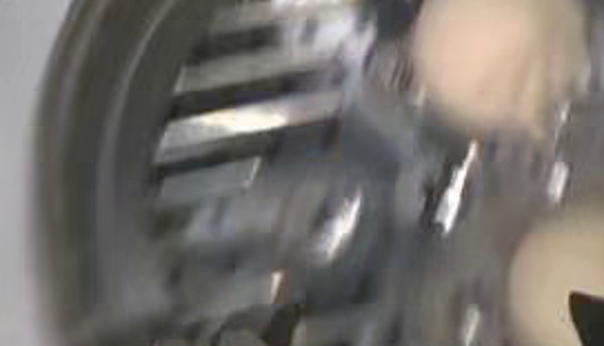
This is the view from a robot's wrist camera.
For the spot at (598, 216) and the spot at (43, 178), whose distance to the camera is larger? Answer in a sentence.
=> The spot at (598, 216) is more distant.
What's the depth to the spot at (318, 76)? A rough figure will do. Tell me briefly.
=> Around 332 mm.
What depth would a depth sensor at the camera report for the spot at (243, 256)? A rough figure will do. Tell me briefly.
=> About 326 mm.
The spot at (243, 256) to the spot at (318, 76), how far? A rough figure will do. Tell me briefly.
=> Looks like 86 mm.
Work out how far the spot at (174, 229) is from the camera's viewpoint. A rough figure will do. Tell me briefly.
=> Estimated at 326 mm.
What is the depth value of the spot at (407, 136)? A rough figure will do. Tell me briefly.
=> 328 mm from the camera.
